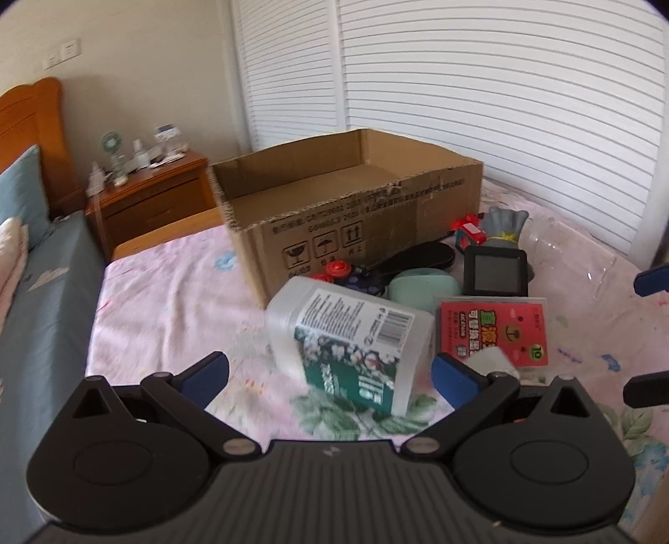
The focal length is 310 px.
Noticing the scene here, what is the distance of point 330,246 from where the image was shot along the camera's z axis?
0.244 meters

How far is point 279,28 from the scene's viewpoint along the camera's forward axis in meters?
0.834

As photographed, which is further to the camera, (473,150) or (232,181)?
(473,150)

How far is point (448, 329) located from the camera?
7.52 inches

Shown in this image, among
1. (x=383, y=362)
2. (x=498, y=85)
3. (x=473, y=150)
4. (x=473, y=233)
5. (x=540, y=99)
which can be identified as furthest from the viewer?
(x=473, y=150)

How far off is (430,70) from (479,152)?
203mm

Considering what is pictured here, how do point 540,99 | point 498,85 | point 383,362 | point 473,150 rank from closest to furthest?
point 383,362 → point 540,99 → point 498,85 → point 473,150

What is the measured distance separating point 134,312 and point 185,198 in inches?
34.97

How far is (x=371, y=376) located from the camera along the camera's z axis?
0.145m

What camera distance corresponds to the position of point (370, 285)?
0.741 ft

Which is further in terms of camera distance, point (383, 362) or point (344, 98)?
point (344, 98)

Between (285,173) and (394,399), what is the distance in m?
0.379

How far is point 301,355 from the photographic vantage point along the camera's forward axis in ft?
0.532

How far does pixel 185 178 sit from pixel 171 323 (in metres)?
0.915

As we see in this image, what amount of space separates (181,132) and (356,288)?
141.6 centimetres

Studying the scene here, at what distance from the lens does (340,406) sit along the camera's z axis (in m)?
0.179

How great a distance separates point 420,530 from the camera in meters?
0.036

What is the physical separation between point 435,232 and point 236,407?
23.7 centimetres

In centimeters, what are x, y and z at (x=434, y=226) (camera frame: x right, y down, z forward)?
(10.2, -5.3, 28.7)

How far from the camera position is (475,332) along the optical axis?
18.6 centimetres

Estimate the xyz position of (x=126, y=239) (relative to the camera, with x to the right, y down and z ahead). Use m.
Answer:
(-0.729, -0.145, 0.937)

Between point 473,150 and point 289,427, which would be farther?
point 473,150

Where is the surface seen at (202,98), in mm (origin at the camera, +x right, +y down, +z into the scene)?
(-605, -866, 1205)
